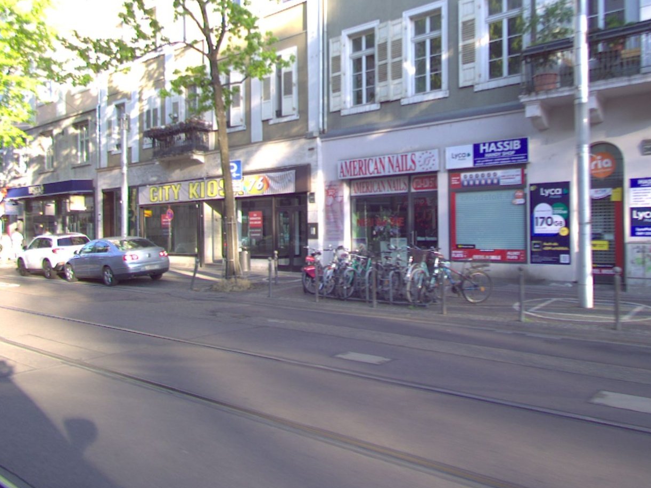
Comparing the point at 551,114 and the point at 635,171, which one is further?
the point at 551,114

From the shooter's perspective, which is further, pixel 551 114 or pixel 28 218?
pixel 28 218

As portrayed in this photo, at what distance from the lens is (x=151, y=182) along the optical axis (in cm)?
2373

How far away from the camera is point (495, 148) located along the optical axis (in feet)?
44.7

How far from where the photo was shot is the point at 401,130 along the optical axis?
51.1 feet

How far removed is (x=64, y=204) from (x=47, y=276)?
12064 mm

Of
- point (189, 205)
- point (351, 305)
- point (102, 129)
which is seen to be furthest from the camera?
point (102, 129)

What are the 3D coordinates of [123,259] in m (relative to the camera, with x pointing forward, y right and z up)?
(16.21, -6.08, -0.45)

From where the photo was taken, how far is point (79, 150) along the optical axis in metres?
29.1

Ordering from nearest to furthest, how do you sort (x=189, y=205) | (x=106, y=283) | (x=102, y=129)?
(x=106, y=283)
(x=189, y=205)
(x=102, y=129)

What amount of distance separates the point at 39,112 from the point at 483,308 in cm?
3021

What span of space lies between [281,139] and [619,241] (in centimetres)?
1106

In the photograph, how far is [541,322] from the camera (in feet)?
28.6

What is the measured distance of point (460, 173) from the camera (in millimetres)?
14418

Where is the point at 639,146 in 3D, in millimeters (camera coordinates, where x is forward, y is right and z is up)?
(11599, 7014, 2121)

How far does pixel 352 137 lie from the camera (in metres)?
16.7

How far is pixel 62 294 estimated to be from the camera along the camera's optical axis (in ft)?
48.6

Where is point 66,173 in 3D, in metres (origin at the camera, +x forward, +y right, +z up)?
(29.26, -14.04, 3.75)

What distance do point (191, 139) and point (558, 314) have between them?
1583 centimetres

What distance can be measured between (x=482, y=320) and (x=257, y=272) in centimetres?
1136

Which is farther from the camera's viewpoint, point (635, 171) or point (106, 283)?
point (106, 283)

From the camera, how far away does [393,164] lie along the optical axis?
15584 mm

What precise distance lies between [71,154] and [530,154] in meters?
24.8
